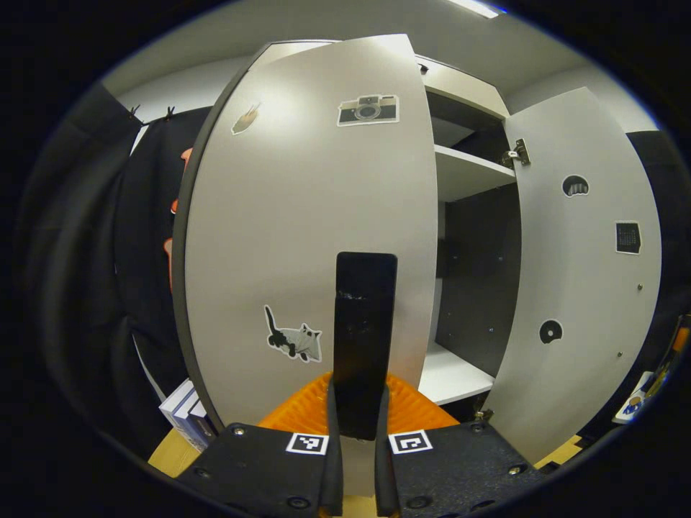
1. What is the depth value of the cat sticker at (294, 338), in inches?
The depth is 7.0 in.
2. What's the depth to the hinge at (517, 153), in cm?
Looks like 30.5 cm.
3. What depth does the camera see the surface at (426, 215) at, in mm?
It's about 155 mm away.
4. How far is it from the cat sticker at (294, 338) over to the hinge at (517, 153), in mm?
497 mm
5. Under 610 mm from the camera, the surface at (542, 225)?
yes
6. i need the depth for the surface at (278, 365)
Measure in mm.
About 184 mm.
